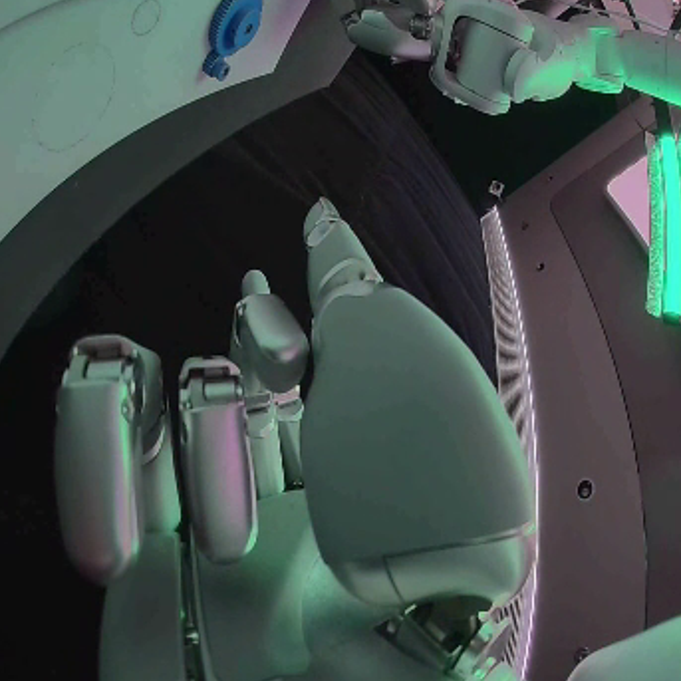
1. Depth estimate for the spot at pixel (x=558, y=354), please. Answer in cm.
The spot at pixel (x=558, y=354) appears at a camera distance of 143.6 cm.
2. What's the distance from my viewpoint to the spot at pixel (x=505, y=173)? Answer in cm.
The spot at pixel (x=505, y=173) is at a depth of 243.0 cm.
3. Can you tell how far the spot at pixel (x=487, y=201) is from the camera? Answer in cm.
From the lens, the spot at pixel (x=487, y=201) is about 270.1 cm away.
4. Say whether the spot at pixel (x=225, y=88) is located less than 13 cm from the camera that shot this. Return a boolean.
False
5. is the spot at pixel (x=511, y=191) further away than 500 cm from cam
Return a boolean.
False
